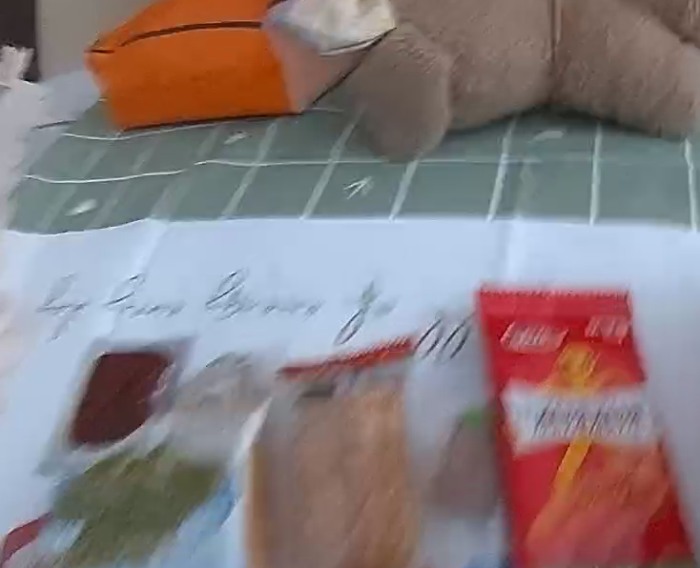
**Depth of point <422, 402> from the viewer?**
10.7 inches.

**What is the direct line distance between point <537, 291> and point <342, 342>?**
3.3 inches.

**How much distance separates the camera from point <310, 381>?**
10.7 inches.

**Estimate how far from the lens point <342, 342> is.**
11.9 inches.

